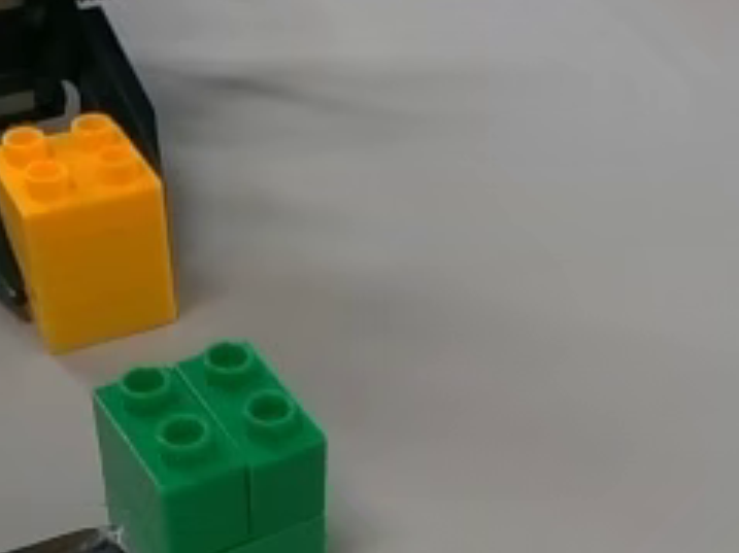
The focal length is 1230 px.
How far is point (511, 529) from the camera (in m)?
0.25
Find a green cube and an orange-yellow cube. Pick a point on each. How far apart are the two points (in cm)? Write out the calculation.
Green cube: pixel (286, 449), depth: about 20.8 cm
Orange-yellow cube: pixel (78, 196), depth: about 25.6 cm
Difference in the image plane: about 7.2 cm
Depth difference = 25.6 - 20.8 = 4.8 cm
Straight-line distance = sqrt(difference in the image plane^2 + depth difference^2) = sqrt(7.2^2 + 4.8^2) = 8.7 cm
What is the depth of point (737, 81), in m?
0.41
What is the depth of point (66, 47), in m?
0.32
